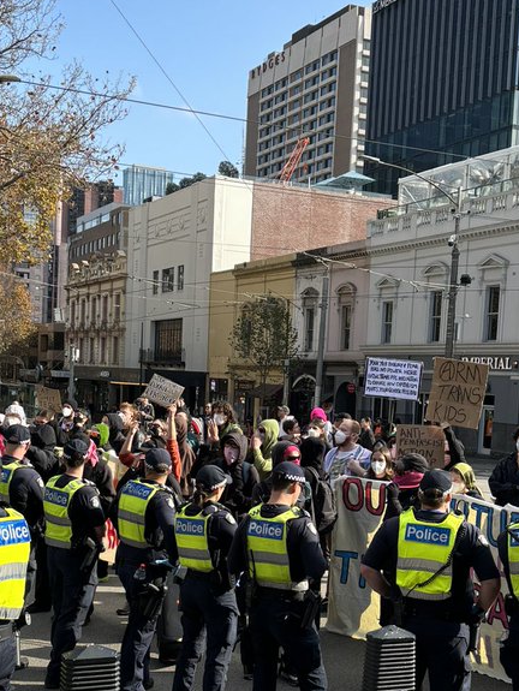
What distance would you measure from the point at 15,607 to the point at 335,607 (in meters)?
5.98

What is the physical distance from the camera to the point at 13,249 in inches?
1075

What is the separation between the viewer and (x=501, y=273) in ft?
133

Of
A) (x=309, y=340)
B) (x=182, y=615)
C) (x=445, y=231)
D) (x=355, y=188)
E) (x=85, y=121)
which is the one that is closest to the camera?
(x=182, y=615)

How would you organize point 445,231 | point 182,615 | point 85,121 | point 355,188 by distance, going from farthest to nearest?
point 355,188 → point 445,231 → point 85,121 → point 182,615

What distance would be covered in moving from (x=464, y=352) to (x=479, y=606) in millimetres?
35816

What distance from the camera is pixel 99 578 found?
7866mm

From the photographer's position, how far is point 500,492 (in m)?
11.2

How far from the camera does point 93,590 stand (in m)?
7.59

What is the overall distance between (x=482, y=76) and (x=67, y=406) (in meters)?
67.6

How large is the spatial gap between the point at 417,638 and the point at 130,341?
66493 millimetres

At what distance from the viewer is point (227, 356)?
191 feet

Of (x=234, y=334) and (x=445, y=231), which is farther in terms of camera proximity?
(x=234, y=334)

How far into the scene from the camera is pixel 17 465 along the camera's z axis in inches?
326

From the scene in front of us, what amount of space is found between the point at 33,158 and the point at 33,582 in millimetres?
14824

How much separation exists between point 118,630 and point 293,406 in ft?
133

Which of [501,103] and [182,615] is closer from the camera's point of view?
[182,615]

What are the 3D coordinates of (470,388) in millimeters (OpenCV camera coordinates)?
(2780, 579, 13319)

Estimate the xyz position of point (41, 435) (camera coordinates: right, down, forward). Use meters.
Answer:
(-2.55, 1.07, 11.90)

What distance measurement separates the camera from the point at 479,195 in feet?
140

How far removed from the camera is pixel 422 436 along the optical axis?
12.4 metres

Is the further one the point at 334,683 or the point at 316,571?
the point at 334,683

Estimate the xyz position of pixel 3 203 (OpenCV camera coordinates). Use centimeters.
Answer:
(-605, -329, 2464)
